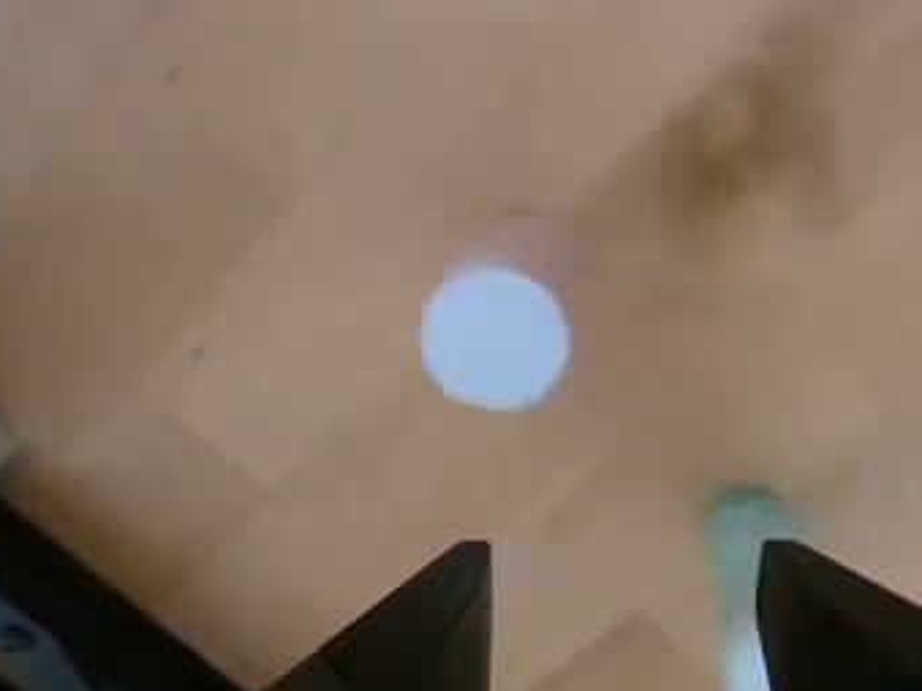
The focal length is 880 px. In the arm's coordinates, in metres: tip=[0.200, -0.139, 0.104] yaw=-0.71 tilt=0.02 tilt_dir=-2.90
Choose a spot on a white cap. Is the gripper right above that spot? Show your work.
White cap: at (496, 341)
Where the gripper would land: (588, 340)
Offset right in the picture ≈ -0.019 m
Offset up in the picture ≈ 0.017 m
Picture right, in the arm's axes = (cos(yaw), sin(yaw)) = (cos(-0.71), sin(-0.71)) = (0.758, -0.652)
Picture up, in the arm's axes = (-sin(yaw), cos(yaw)) = (0.652, 0.758)
Move = offset right × picture right + offset up × picture up = -0.019 × (0.758, -0.652) + 0.017 × (0.652, 0.758) = (-0.003, 0.025) m
New position = tip + move = (0.200, -0.139) + (-0.003, 0.025) = (0.197, -0.114) m
Distance to move = √((-0.003)² + 0.025²) = 0.025 m
Lined up (within 0.02 m)? 0.025 ≥ 0.02, so no
